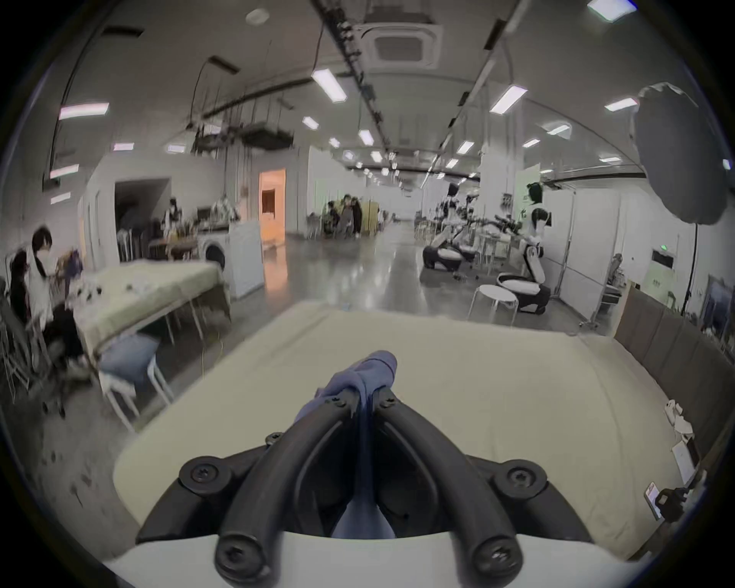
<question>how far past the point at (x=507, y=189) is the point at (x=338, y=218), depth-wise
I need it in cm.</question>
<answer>223</answer>
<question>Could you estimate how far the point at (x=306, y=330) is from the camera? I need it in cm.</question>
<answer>87</answer>
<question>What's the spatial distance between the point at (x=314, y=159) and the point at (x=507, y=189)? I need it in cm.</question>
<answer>605</answer>
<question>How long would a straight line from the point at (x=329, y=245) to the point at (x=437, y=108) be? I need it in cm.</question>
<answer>603</answer>
